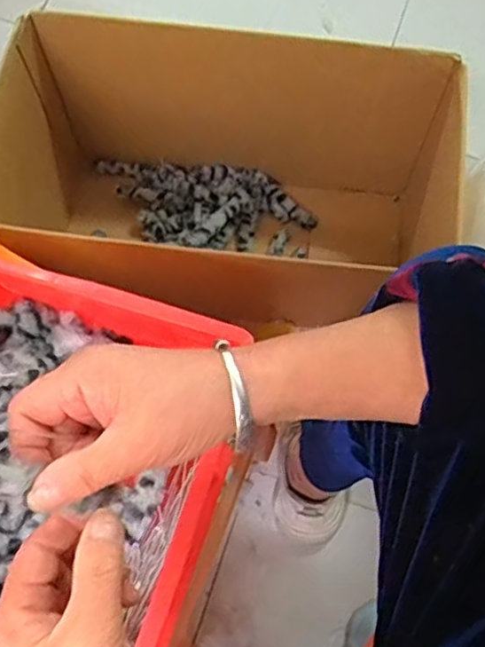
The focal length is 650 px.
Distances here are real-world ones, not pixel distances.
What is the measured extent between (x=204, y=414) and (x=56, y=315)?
0.855 ft

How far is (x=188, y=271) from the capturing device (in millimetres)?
695

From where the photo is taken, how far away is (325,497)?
2.461ft

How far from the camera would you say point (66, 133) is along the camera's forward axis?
0.928m

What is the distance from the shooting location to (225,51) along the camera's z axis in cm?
81.1

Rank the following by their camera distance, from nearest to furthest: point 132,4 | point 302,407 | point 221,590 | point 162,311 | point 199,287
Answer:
point 302,407, point 162,311, point 199,287, point 221,590, point 132,4

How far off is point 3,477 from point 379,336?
0.204 metres

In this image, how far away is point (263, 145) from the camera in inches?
39.33

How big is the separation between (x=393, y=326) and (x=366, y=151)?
65.0cm

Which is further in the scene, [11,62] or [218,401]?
[11,62]

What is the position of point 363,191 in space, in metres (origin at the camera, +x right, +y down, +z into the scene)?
(0.191, -0.207, 1.025)

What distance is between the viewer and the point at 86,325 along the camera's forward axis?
0.555m

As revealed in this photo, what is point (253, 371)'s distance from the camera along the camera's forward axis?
33.2 cm

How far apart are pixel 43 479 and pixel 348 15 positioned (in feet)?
3.601

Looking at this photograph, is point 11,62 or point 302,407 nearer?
point 302,407

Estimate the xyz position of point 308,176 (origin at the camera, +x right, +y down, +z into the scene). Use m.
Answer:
(0.105, -0.233, 1.042)

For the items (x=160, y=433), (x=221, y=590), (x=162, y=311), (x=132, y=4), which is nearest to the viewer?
(x=160, y=433)

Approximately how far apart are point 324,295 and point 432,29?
0.706 meters

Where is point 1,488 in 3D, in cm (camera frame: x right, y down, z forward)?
(-11.3, 7.7, 30.4)

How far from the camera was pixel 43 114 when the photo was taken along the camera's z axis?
0.859m

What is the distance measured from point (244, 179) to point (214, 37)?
23.0cm

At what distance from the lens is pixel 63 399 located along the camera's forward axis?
1.054 ft

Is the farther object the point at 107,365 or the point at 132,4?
the point at 132,4
